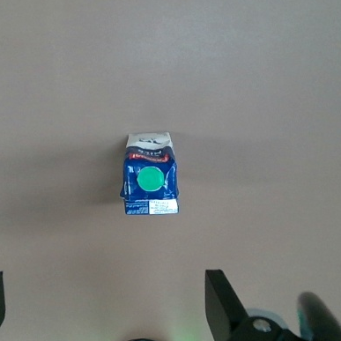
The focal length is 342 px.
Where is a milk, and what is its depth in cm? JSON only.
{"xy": [150, 186], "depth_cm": 44.2}
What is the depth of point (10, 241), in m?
0.689
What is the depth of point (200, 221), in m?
0.667
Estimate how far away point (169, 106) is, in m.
0.626
